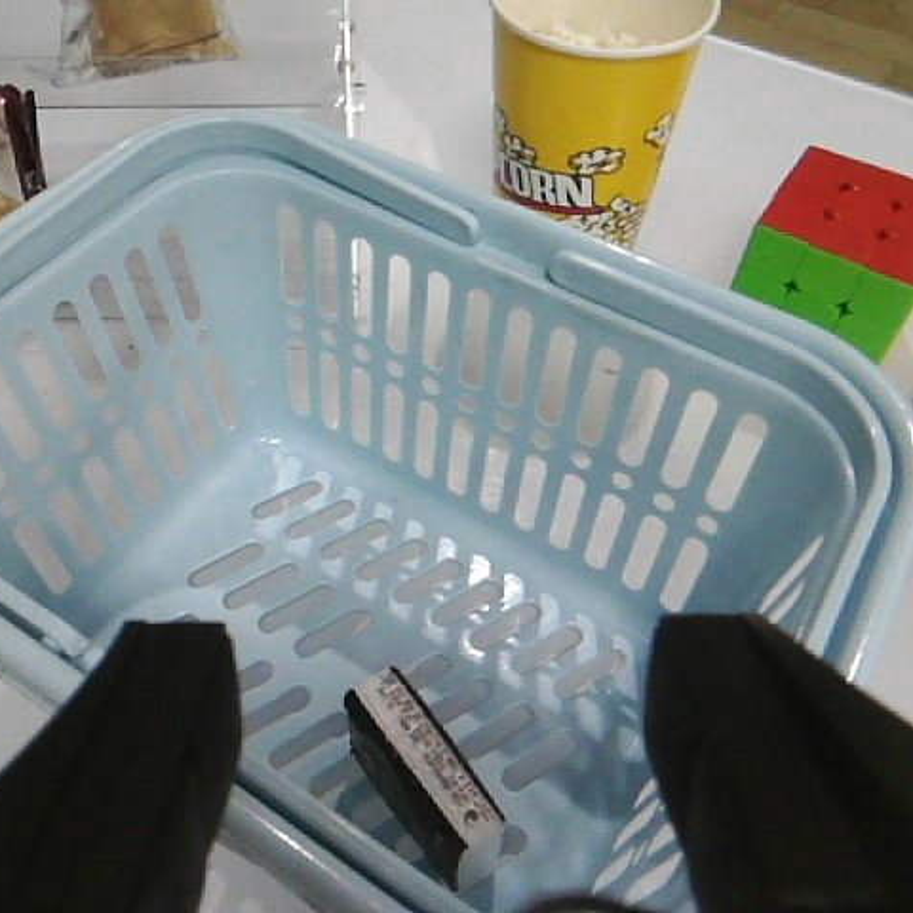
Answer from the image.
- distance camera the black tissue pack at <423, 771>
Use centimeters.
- 34 centimeters
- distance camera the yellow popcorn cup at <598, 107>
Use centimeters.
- 46 centimeters
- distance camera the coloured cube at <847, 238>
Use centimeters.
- 48 centimeters
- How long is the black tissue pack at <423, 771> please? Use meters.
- 0.08 meters
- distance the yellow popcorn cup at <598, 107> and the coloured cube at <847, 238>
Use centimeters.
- 15 centimeters
